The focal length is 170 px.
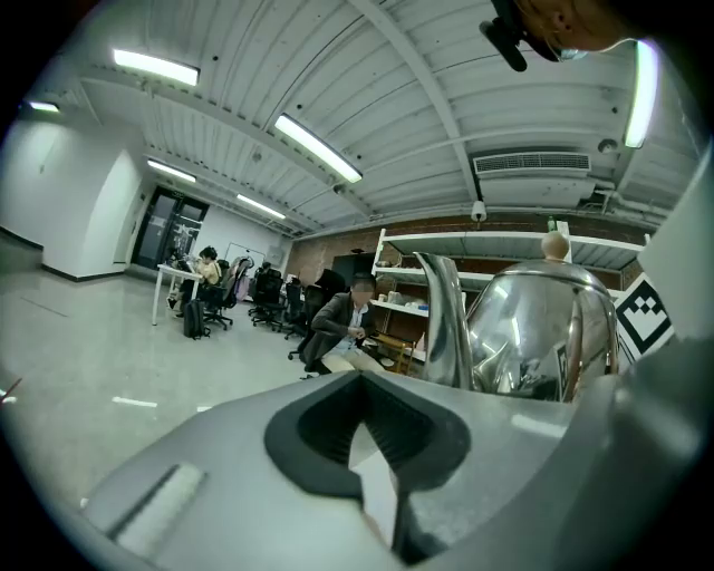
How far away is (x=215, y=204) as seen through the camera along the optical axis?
360.0 cm

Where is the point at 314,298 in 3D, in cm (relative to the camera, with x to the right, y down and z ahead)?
(-40.8, 11.1, 148.3)

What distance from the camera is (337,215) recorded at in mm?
4005

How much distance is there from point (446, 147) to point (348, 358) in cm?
244.8

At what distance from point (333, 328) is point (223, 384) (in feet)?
3.613

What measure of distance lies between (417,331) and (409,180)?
2.223 meters

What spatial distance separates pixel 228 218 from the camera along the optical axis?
3950mm

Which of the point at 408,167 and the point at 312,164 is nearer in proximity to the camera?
the point at 408,167

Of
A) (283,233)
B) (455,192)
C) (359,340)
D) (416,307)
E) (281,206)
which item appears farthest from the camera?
(283,233)

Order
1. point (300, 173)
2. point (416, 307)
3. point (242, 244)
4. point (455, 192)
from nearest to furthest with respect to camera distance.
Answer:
1. point (416, 307)
2. point (455, 192)
3. point (300, 173)
4. point (242, 244)

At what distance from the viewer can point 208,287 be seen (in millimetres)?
1968

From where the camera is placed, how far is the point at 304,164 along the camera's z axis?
217.6 centimetres

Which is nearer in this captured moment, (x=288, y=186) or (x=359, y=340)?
(x=359, y=340)

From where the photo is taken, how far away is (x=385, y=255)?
9.363 ft

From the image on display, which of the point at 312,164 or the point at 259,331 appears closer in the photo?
the point at 312,164

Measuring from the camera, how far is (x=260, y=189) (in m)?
3.267

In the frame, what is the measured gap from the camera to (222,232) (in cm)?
390.3

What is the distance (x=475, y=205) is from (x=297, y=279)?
2.866m

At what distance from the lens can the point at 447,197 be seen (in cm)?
233.1

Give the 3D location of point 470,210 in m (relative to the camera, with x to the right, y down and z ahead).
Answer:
(1.525, -1.047, 1.960)

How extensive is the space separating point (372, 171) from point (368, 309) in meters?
2.117

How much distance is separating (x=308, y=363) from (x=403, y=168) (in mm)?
2590

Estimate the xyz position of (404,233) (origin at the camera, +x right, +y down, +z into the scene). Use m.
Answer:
(0.771, -0.900, 2.759)
